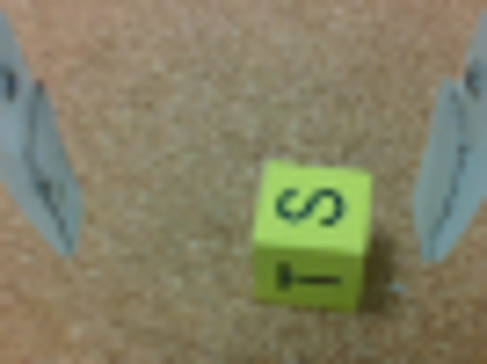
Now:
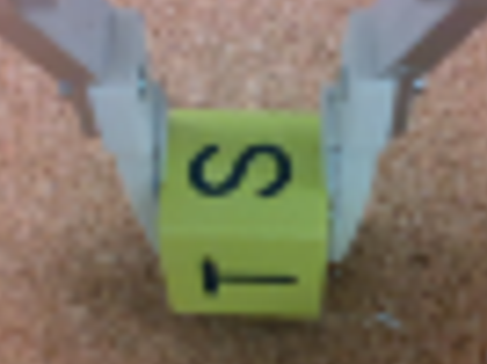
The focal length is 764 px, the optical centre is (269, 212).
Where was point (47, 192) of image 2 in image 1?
[145, 198]
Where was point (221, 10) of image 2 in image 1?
[265, 66]
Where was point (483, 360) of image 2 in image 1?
[464, 315]
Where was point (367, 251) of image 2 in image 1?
[381, 241]
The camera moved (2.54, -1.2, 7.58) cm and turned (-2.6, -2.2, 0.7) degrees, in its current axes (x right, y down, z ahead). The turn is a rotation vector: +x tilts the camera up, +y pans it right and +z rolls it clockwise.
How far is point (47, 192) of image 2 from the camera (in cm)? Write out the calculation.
In image 1: (145, 198)
Lens distortion: small
Without the rotation = (145, 198) rotated by (2.6, 2.2, -0.7) degrees = (174, 165)
Shift in x = 174 - 47 = 127 px
Pixels from centre = 174 - 269 = -95 px
Depth = (focal length * move right - pixels from centre * move ahead) / shift = (764 * 2.54 - (-95) * 7.58) / 127 = (1940.56 - (-720.1)) / 127 = 2660.66 / 127 = 21.0 cm
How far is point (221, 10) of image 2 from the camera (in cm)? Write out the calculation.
In image 1: (265, 66)
Lens distortion: small
Without the rotation = (265, 66) rotated by (2.6, 2.2, -0.7) degrees = (292, 30)
Shift in x = 292 - 221 = 71 px
Pixels from centre = 292 - 269 = 23 px
Depth = (focal length * move right - pixels from centre * move ahead) / shift = (764 * 2.54 - 23 * 7.58) / 71 = (1940.56 - 174.34) / 71 = 1766.22 / 71 = 24.9 cm
